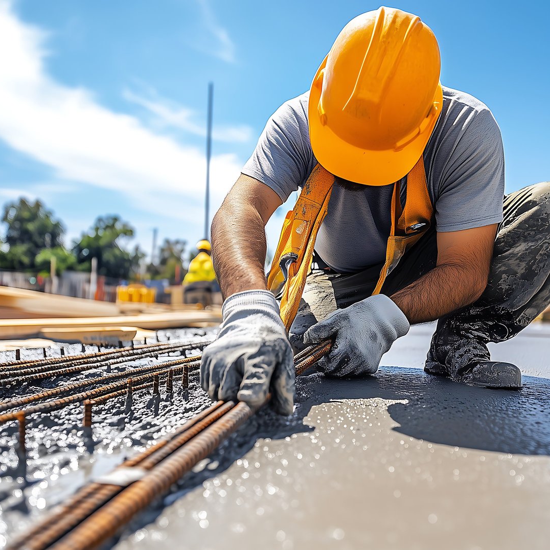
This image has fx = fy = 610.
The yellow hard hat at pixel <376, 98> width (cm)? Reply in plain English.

Looks like 21.8cm.

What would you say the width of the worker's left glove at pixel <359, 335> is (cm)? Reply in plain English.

12.1cm or so.

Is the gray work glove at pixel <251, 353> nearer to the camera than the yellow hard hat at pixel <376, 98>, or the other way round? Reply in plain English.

The gray work glove sits closer.

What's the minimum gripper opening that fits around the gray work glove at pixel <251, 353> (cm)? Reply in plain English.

Maybe 12.5cm.

